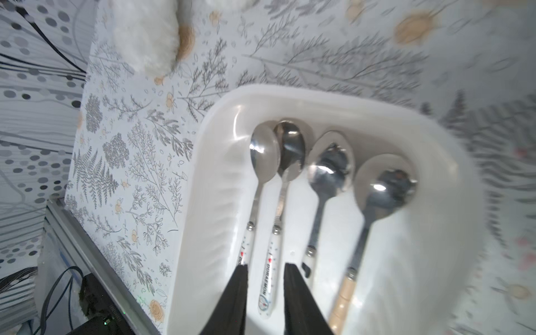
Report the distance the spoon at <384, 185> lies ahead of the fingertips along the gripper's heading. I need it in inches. 1.8
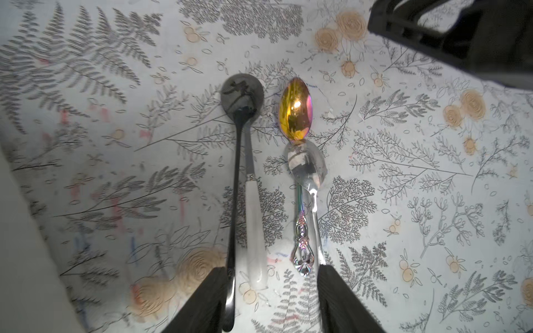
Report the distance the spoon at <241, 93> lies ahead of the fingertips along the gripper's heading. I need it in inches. 4.6
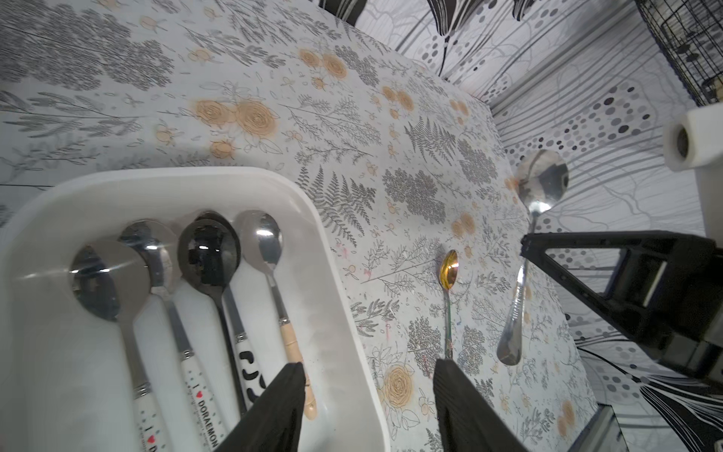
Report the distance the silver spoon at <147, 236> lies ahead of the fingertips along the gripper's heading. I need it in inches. 3.7
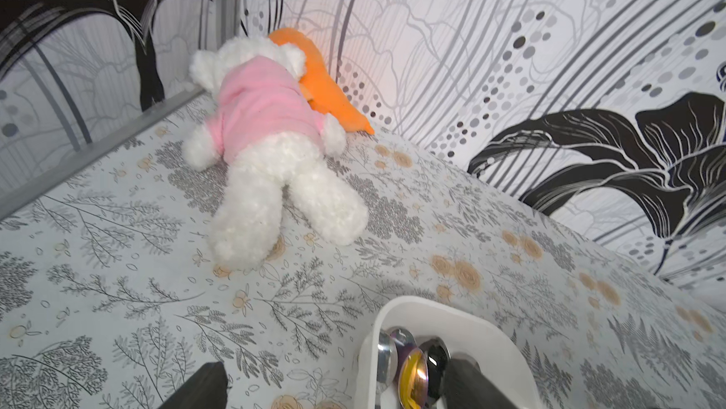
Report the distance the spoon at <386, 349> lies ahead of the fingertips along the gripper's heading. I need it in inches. 4.9
